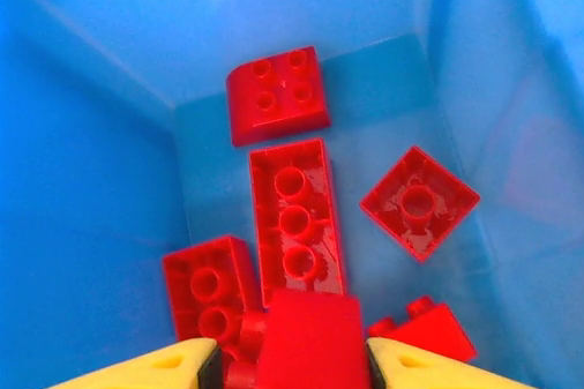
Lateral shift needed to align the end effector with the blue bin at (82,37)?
left 7.7 cm
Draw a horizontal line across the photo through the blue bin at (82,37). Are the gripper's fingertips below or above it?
below
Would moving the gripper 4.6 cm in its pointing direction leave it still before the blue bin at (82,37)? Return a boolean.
true
